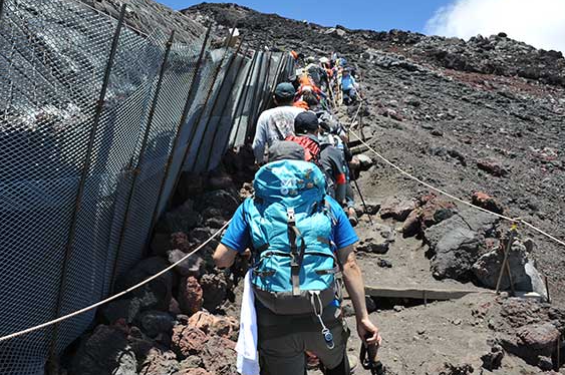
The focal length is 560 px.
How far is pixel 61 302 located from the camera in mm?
3427

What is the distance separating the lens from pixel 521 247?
576 centimetres

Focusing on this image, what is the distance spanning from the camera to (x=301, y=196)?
257cm

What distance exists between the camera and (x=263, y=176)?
2634 mm

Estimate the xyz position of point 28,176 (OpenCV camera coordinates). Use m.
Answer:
(-1.32, -0.05, 2.91)

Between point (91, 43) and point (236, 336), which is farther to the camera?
point (236, 336)

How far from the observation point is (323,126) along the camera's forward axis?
6633mm

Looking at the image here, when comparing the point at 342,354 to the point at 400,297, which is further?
the point at 400,297

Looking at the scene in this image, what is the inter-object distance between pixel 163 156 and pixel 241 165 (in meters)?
3.23

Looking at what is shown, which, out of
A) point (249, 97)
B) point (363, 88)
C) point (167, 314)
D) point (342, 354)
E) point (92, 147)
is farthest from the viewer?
point (363, 88)

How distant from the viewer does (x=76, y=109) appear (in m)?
3.13

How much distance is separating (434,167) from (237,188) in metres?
3.86

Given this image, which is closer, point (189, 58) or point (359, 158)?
point (189, 58)

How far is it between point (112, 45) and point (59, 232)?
3.70ft

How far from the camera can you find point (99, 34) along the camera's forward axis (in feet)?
10.5

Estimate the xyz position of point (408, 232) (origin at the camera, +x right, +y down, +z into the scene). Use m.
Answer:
(1.61, 0.57, 7.15)

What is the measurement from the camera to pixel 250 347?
2594mm

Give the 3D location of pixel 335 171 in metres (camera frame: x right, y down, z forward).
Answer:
(0.46, -0.14, 4.91)

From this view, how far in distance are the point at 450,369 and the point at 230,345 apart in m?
1.74

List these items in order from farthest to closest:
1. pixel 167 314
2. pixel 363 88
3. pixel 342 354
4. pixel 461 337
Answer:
pixel 363 88, pixel 461 337, pixel 167 314, pixel 342 354

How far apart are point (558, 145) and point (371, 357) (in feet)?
54.8

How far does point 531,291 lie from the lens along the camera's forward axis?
5.84m

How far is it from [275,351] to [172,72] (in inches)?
100
